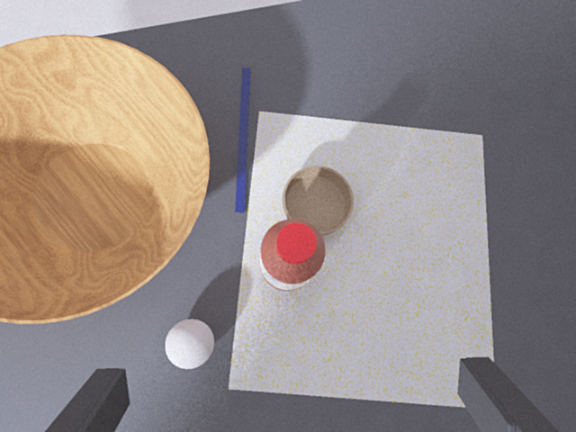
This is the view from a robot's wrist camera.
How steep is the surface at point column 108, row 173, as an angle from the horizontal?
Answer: 0°.
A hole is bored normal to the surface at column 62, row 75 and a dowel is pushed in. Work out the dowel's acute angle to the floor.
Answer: 39°.
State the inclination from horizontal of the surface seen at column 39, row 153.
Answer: 43°.
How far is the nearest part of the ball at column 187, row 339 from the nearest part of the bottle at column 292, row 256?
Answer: 6.9 cm.
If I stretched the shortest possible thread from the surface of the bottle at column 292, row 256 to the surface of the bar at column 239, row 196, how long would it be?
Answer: 4.2 cm.
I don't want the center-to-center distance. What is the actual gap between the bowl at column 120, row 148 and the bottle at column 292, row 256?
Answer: 5.6 cm.
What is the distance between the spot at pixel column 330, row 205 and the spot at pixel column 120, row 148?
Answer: 23.1 cm.
